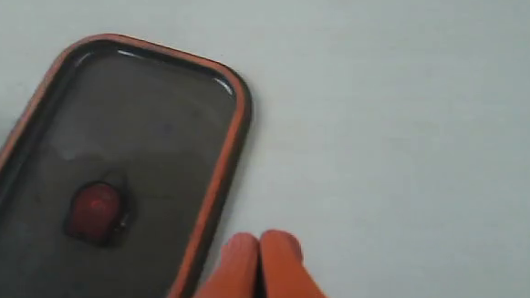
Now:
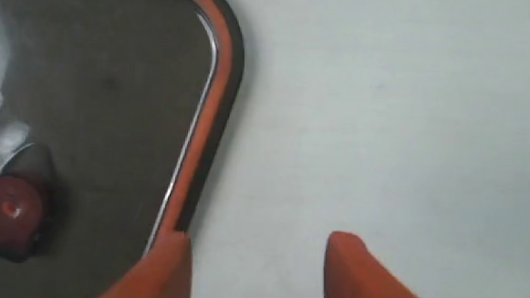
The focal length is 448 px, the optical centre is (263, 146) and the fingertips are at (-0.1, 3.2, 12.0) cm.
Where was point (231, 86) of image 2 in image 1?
[244, 119]
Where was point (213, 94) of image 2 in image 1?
[234, 123]
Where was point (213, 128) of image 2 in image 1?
[233, 146]
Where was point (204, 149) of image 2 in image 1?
[228, 160]
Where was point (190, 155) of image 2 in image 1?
[219, 165]
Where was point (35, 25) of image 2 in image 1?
[121, 97]
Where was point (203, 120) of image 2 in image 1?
[228, 139]
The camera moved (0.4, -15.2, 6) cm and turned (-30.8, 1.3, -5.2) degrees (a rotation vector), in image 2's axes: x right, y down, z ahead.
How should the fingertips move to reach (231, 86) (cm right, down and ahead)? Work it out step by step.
In image 1: (244, 119)
Lens distortion: small
With the camera's turn undone = (244, 119) rotated by (30.8, -1.3, 5.2) degrees = (244, -162)
Parallax in y = -162 - 86 = -248 px
Pixels from centre = -162 - 146 = -308 px
Depth = (focal length × move down - pixels from centre × move ahead) / parallax = (448 × (-15.2) - (-308) × 6) / (-248) = (-6809.6 - (-1848)) / (-248) = -4961.6 / (-248) = 20.0 cm
Right of the camera = (x - centre x) × depth / focal length = (231 - 263) × 20.0 / 448 = -1.4 cm
Down from the camera = (y - centre y) × depth / focal length = (86 - 146) × 20.0 / 448 = -2.7 cm
From the fingertips = (right, down, depth) - fingertips = (-1.4, -2.7, 20.0) - (-0.1, 3.2, 12.0) = (-1.3, -5.9, 8.0) cm
Would the fingertips close on that exact spot? no
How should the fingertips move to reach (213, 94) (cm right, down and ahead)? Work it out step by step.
In image 1: (234, 123)
Lens distortion: small
With the camera's turn undone = (234, 123) rotated by (30.8, -1.3, 5.2) degrees = (232, -157)
Parallax in y = -157 - 94 = -251 px
Pixels from centre = -157 - 146 = -303 px
Depth = (focal length × move down - pixels from centre × move ahead) / parallax = (448 × (-15.2) - (-303) × 6) / (-251) = (-6809.6 - (-1818)) / (-251) = -4991.6 / (-251) = 19.9 cm
Right of the camera = (x - centre x) × depth / focal length = (213 - 263) × 19.9 / 448 = -2.2 cm
Down from the camera = (y - centre y) × depth / focal length = (94 - 146) × 19.9 / 448 = -2.3 cm
From the fingertips = (right, down, depth) - fingertips = (-2.2, -2.3, 19.9) - (-0.1, 3.2, 12.0) = (-2.1, -5.5, 7.9) cm
Would the fingertips close on that exact spot? no
